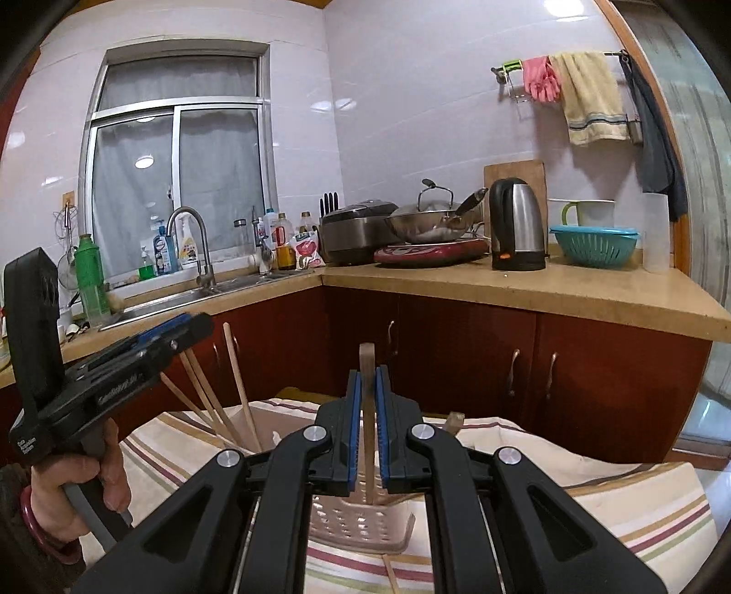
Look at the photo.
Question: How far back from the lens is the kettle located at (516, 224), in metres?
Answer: 0.571 m

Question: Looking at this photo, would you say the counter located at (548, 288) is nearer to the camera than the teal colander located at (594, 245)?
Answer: Yes

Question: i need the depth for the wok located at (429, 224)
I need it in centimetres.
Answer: 83.0 cm

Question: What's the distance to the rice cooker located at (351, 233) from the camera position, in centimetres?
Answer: 102.0 cm

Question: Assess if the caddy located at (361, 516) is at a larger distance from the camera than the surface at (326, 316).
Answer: No

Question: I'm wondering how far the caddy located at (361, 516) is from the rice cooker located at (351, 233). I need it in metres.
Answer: 0.945 m

